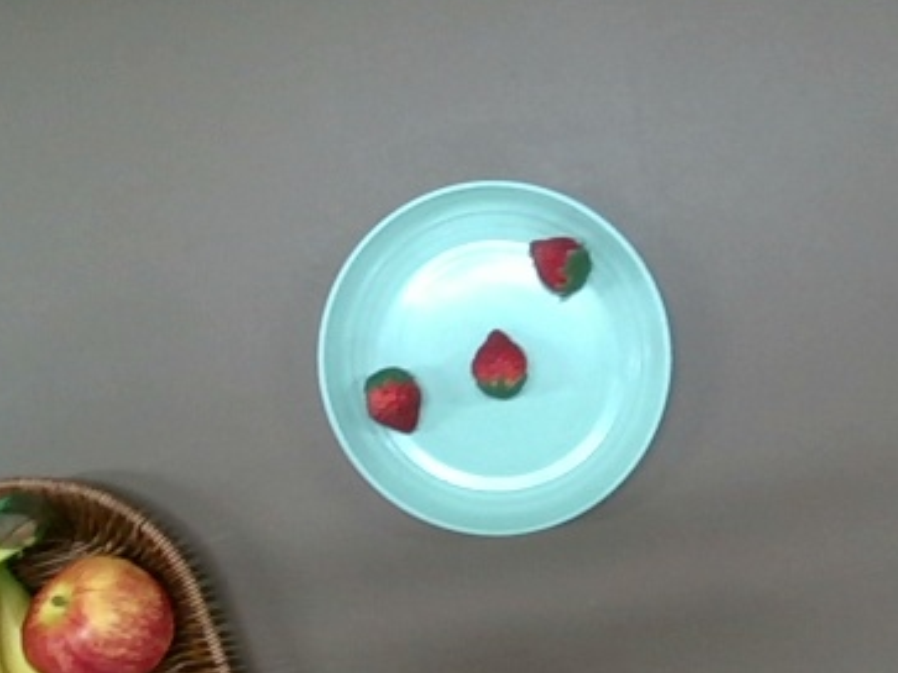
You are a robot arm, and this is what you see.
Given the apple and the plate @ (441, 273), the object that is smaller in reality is the apple.
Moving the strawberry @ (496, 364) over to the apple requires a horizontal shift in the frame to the left.
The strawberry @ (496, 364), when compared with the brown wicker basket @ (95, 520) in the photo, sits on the right.
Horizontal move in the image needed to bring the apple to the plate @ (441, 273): right.
